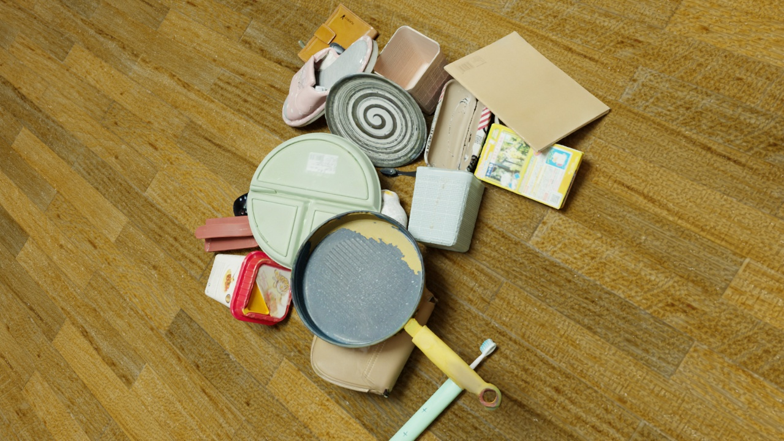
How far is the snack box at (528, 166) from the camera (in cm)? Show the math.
Edge pixels: (482, 146), (573, 180)
True size across the line of sight ≈ 14.4 cm
Apparent size = √((573 − 482)² + (180 − 146)²) = 97 px
Focal length ≈ 560 px
Depth = focal length × true size / apparent size = 560 × 14.4 / 97 = 83.1 cm
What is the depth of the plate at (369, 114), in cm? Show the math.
Edge pixels: (325, 120), (426, 120)
True size across the line of sight ≈ 16.4 cm
Apparent size = 426 − 325 = 101 px
Depth = focal length × true size / apparent size = 560 × 16.4 / 101 = 90.9 cm
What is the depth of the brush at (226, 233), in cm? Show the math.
Edge pixels: (195, 237), (251, 231)
True size across the line of sight ≈ 10.2 cm
Apparent size = √((251 − 195)² + (237 − 231)²) = 56 px
Depth = focal length × true size / apparent size = 560 × 10.2 / 56 = 102.0 cm
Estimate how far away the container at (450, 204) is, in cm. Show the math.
Edge pixels: (452, 170), (439, 248)
True size across the line of sight ≈ 12.1 cm
Apparent size = √((452 − 439)² + (248 − 170)²) = 79 px
Depth = focal length × true size / apparent size = 560 × 12.1 / 79 = 85.8 cm
